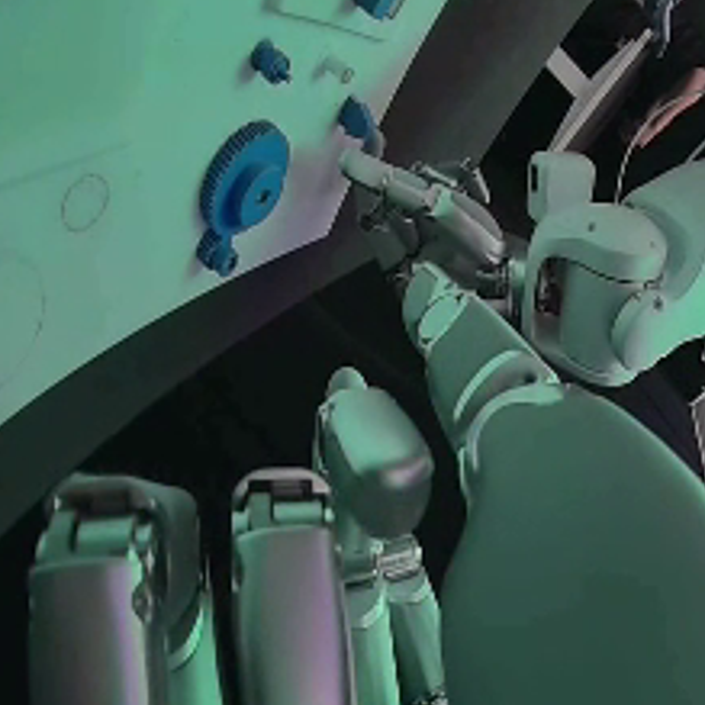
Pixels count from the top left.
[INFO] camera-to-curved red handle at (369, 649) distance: Not in frame
